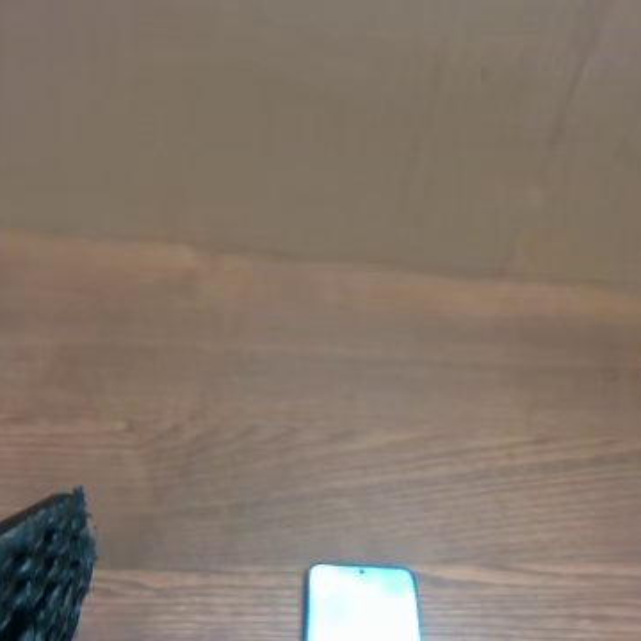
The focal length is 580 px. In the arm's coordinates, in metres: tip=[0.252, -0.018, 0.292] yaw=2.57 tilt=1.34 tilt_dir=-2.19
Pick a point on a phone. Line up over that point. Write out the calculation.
Phone: pixel (360, 595)
Spot straight below the gripper: below the image
Error right in the image ≈ 0.057 m
Error up in the image ≈ 0.130 m
Image right, in the arm's axes = (cos(yaw), sin(yaw)) = (cos(2.57), sin(2.57)) = (-0.841, 0.541)
Image up, in the arm's axes = (-sin(yaw), cos(yaw)) = (-0.541, -0.841)
Move = error right * image right + error up * image up = 0.057 * (-0.841, 0.541) + 0.130 * (-0.541, -0.841) = (-0.118, -0.078) m
New position = tip + move = (0.252, -0.018) + (-0.118, -0.078) = (0.134, -0.096) m
Length of the move = sqrt((-0.118)^2 + (-0.078)^2) = 0.141 m
Lined up already (within 0.02 m)? 0.141 >= 0.02, so no
